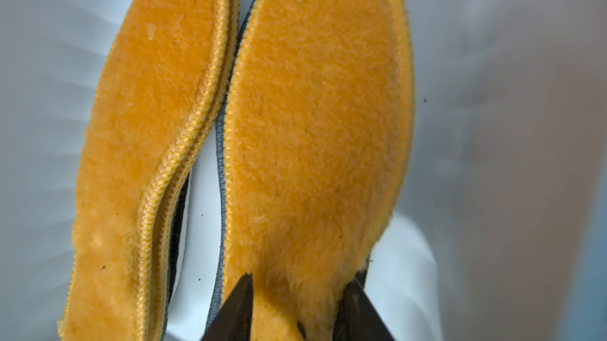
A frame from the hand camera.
Along the tool axis, the fuzzy orange insole at (160, 93) sits beyond the tool tip by 55 millimeters.
In this image, the fuzzy orange insole at (160, 93) sits on the gripper's left.
Going by the hand-eye camera, the hand must shift toward the fuzzy orange insole at (160, 93) up.
